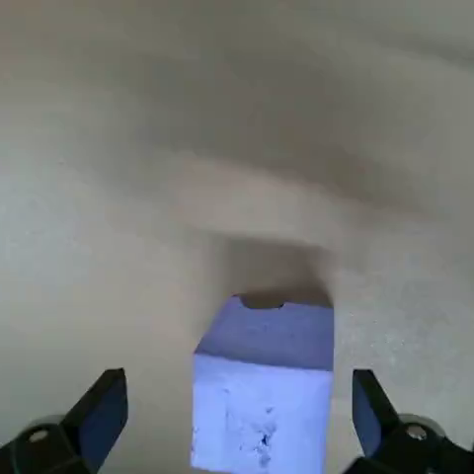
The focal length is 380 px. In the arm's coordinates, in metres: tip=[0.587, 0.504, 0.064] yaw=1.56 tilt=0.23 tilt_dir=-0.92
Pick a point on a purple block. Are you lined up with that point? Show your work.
Purple block: pixel (264, 404)
Spot straight below the gripper: (243, 372)
Gap right in the picture ≈ 0.011 m
Gap up in the picture ≈ -0.005 m
Picture right, in the arm's axes = (cos(yaw), sin(yaw)) = (cos(1.56), sin(1.56)) = (0.011, 1.000)
Picture up, in the arm's axes = (-sin(yaw), cos(yaw)) = (-1.000, 0.011)
Move = gap right · picture right + gap up · picture up = 0.011 · (0.011, 1.000) + (-0.005) · (-1.000, 0.011) = (0.005, 0.011) m
New position = tip + move = (0.587, 0.504) + (0.005, 0.011) = (0.592, 0.515) m
Distance to move = √(0.005² + 0.011²) = 0.012 m
Lined up (within 0.02 m)? 0.012 < 0.02, so yes
